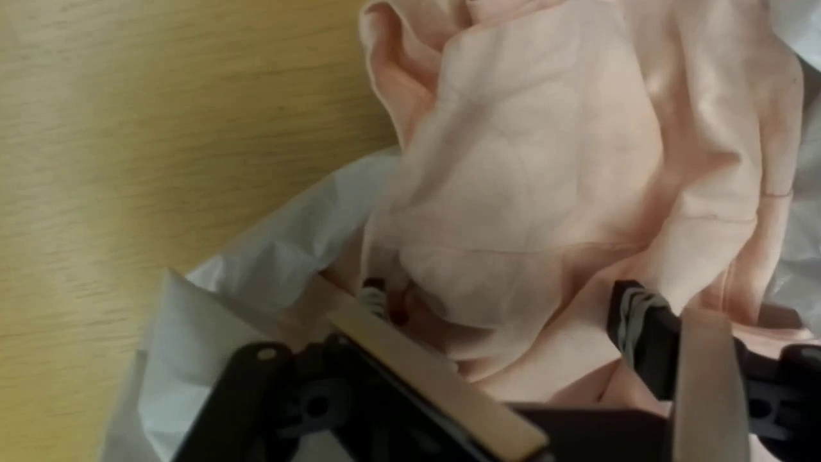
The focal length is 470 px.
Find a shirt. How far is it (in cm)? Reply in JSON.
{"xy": [545, 141], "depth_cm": 15.1}
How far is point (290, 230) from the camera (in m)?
0.159
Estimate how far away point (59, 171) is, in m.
0.189
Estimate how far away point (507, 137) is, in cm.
14.9
